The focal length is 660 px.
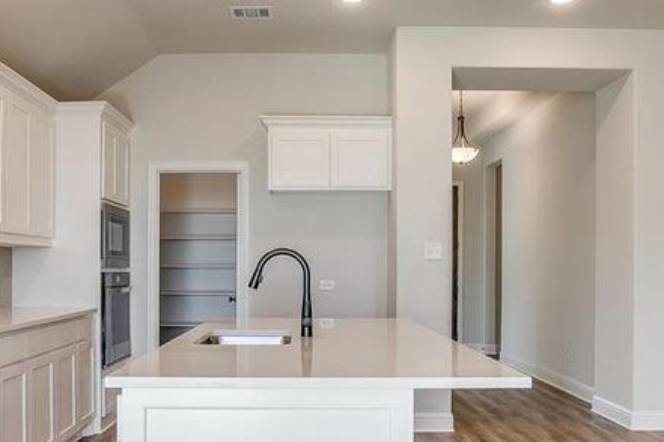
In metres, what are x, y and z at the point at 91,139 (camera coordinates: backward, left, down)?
(-4.60, 1.69, -0.56)

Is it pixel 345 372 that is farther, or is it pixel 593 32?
pixel 593 32

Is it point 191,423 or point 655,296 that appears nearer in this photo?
point 191,423

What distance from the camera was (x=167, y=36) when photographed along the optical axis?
511cm

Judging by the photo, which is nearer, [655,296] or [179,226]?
[655,296]

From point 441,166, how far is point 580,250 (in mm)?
1966

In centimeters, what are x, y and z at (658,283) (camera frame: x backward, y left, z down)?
(-488, -234, 47)

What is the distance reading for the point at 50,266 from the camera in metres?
4.46

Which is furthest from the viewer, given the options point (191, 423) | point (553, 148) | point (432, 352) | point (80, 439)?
point (553, 148)

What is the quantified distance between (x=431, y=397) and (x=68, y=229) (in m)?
2.83

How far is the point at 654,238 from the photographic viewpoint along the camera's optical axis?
491 cm

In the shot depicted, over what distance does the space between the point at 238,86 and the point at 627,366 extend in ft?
12.2

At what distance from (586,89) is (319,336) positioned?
388 cm

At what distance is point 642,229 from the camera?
16.1ft

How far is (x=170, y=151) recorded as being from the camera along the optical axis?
215 inches

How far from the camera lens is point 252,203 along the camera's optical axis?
5458mm

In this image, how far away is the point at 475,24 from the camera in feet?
16.2

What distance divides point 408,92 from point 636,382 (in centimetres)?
266

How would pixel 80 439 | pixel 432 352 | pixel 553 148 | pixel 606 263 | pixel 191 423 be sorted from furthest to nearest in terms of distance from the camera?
1. pixel 553 148
2. pixel 606 263
3. pixel 80 439
4. pixel 432 352
5. pixel 191 423

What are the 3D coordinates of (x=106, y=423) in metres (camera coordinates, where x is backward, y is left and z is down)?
(-4.63, 1.65, 1.48)

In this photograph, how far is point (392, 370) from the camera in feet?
5.85

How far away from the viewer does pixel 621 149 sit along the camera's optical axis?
5159mm

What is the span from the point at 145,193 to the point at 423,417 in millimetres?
2841
